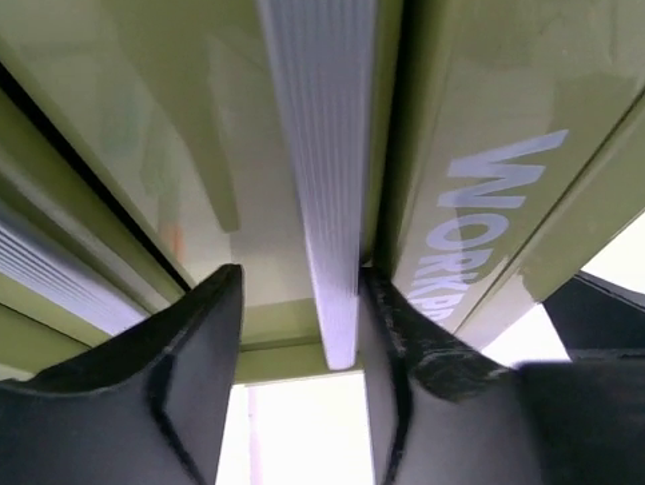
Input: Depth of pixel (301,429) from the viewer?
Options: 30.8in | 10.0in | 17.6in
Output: 30.8in
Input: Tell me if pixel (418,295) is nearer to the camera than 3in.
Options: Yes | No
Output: No
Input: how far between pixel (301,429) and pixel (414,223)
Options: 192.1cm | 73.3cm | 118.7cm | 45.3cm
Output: 73.3cm
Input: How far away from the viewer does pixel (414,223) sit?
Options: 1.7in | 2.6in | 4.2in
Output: 4.2in
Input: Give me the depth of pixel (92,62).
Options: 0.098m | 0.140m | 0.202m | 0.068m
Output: 0.068m
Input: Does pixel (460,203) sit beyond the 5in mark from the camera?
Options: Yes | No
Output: No
